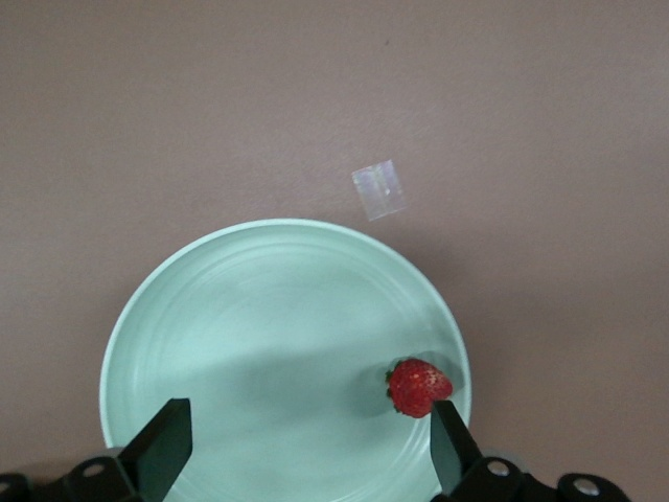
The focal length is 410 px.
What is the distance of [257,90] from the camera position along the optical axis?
0.750 feet

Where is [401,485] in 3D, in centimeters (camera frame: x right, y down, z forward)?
(3.7, 13.4, 23.4)

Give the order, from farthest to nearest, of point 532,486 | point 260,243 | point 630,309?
point 630,309 → point 260,243 → point 532,486

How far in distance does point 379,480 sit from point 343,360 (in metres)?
0.076

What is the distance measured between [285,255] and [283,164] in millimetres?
52

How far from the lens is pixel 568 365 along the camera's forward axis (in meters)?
0.247

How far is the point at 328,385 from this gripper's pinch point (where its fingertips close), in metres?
0.076

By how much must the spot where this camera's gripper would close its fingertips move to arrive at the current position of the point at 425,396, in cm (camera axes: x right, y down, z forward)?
(5.7, 1.2, 4.8)

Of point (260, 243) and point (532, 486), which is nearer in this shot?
point (532, 486)

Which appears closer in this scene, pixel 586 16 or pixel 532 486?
pixel 532 486

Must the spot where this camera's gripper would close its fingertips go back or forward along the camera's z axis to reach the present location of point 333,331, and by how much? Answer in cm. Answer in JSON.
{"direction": "forward", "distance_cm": 7.2}

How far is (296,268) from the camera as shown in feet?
0.759

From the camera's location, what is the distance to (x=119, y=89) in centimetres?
22.6

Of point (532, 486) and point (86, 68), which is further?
point (86, 68)

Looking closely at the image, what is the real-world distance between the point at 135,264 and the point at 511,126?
0.764ft

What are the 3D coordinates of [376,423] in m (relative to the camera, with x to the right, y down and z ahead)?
(0.023, 0.100, 0.240)

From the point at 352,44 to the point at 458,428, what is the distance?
204 millimetres

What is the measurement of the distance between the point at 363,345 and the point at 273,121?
0.456 feet

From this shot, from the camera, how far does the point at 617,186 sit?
23.9 centimetres

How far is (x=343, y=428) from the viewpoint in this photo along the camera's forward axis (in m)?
0.241

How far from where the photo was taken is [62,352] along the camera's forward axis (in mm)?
237

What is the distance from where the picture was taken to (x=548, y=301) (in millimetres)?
243

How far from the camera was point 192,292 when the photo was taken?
8.94 inches

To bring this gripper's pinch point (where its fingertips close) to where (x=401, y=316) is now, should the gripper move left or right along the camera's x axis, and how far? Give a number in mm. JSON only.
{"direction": "right", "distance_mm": 47}

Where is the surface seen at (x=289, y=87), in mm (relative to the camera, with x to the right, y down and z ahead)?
(-28, -95, 229)

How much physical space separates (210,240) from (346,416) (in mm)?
130

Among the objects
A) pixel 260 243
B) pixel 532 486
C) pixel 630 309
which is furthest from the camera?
pixel 630 309
